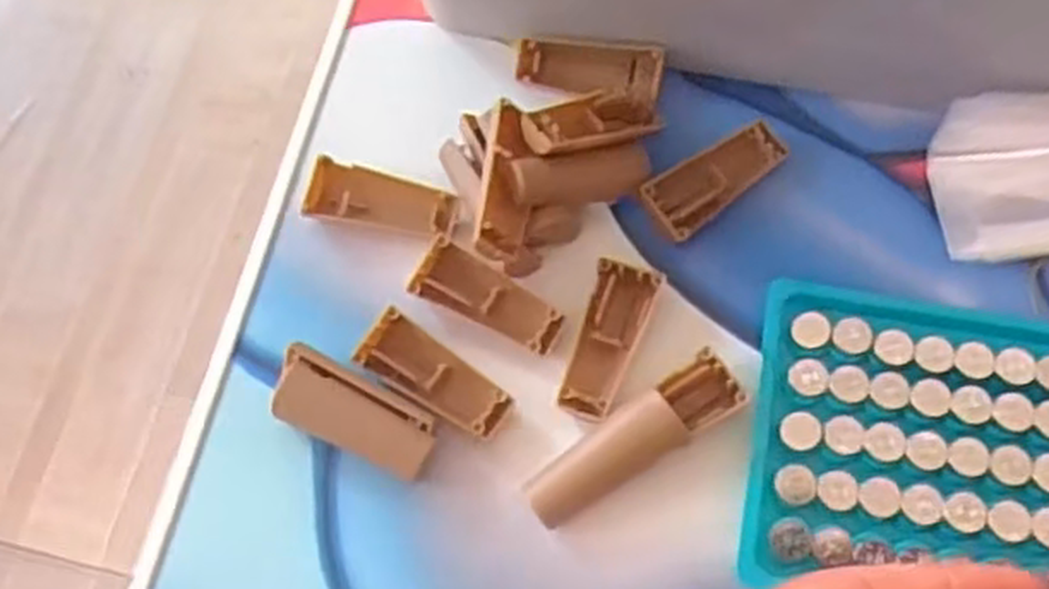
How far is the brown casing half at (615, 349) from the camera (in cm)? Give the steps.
Opposite edges: (631, 265), (585, 419)
Real size ≈ 4.9 cm
Size in the image = √((631 − 585)² + (419 − 265)²) = 161 px
Focal length ≈ 1020 px
Depth = focal length × real size / size in the image = 1020 × 4.9 / 161 = 31.0 cm
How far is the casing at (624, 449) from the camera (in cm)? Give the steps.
Opposite edges: (533, 511), (730, 372)
Real size ≈ 7.0 cm
Size in the image = √((730 − 533)² + (511 − 372)²) = 241 px
Depth = focal length × real size / size in the image = 1020 × 7.0 / 241 = 29.6 cm
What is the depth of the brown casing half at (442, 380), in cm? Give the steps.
Opposite edges: (367, 331), (499, 425)
Real size ≈ 4.9 cm
Size in the image = √((499 − 367)² + (425 − 331)²) = 162 px
Depth = focal length × real size / size in the image = 1020 × 4.9 / 162 = 30.9 cm
